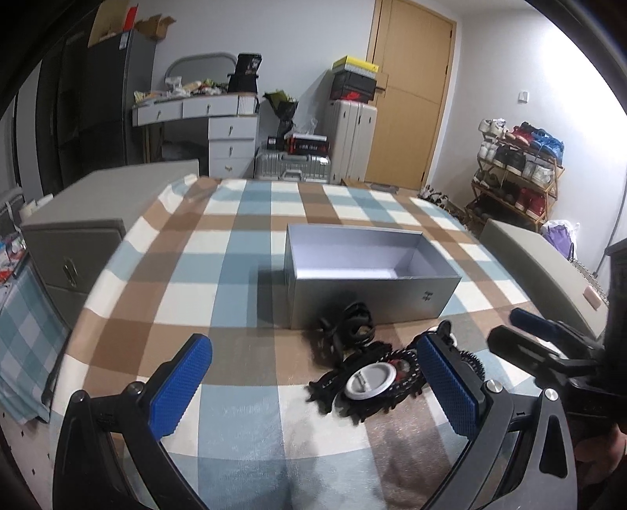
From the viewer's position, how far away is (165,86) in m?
1.259

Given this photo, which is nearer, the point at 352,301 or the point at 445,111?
the point at 352,301

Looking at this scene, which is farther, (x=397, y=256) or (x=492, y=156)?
(x=492, y=156)

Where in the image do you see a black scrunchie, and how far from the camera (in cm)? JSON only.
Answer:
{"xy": [355, 326], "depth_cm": 19.3}

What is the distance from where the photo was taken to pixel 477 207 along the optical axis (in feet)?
4.814

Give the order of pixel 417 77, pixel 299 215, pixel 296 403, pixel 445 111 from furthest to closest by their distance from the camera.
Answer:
pixel 445 111, pixel 417 77, pixel 299 215, pixel 296 403

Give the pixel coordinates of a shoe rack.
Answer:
(517, 173)

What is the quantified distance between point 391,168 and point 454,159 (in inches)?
26.56

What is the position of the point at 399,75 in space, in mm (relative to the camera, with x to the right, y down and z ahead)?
(792, -1788, 1595)

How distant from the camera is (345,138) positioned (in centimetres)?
149.6

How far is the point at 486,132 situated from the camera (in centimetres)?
119.2

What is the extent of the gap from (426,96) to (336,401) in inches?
102.80

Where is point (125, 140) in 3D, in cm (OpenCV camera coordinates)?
(-139.0, -93.9, 117.3)

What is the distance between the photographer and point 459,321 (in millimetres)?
262

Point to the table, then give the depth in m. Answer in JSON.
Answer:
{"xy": [235, 243], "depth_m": 0.333}

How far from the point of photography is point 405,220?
19.39 inches

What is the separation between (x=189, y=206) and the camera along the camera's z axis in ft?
1.360

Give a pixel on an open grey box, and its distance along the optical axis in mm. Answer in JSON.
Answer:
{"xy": [372, 294], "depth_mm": 216}

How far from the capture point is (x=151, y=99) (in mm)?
1091

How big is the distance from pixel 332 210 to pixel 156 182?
37.8 cm

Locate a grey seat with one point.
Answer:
(549,267)

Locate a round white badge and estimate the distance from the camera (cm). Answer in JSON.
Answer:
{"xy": [370, 379], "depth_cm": 17.2}

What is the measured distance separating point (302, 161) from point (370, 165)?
3.490ft
